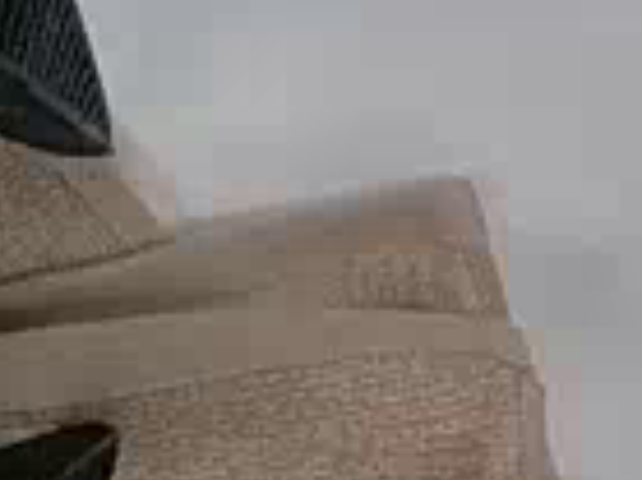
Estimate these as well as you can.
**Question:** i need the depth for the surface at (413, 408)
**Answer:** 0.240 m, roughly.

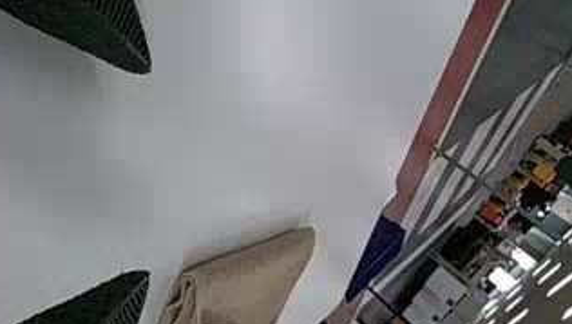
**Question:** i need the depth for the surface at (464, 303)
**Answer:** 7.873 m, roughly.

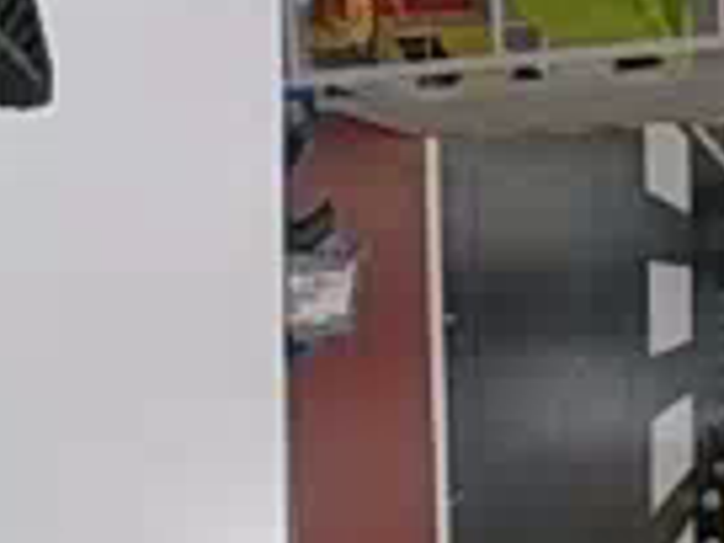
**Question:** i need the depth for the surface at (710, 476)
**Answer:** 8.874 m, roughly.

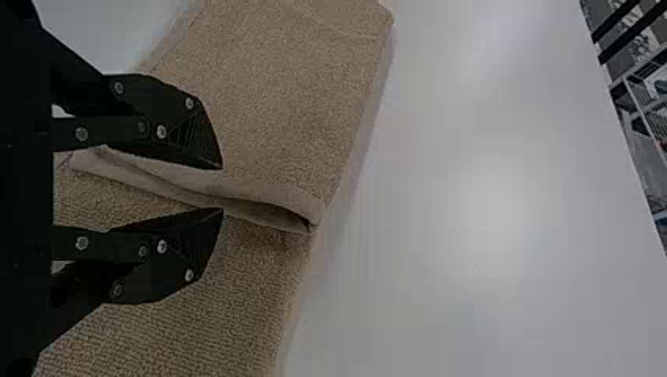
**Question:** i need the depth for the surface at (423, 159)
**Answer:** 0.318 m, roughly.

